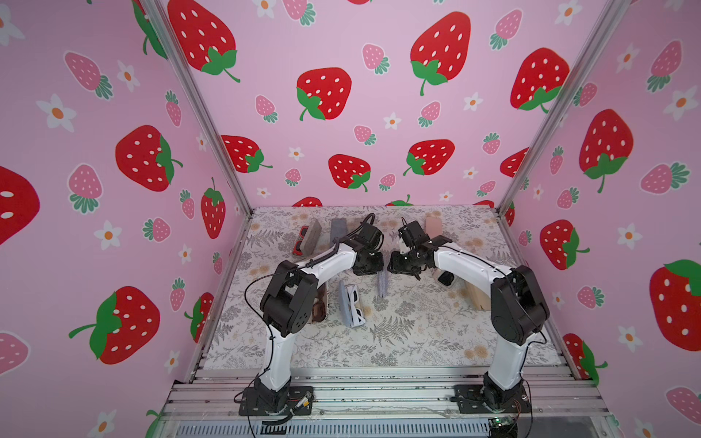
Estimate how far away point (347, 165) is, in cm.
110.1
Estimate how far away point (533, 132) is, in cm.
99.0
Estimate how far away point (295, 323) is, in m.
0.531
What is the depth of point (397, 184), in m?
1.174
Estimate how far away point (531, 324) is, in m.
0.511
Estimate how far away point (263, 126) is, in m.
0.955
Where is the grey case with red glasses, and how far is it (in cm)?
(309, 237), 104.4 cm
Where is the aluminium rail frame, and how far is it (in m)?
(346, 403), 0.765 m
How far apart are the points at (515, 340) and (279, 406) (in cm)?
57.2
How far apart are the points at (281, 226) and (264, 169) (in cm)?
25.3
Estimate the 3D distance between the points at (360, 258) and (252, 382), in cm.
40.6
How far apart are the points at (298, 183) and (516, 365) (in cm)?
99.1
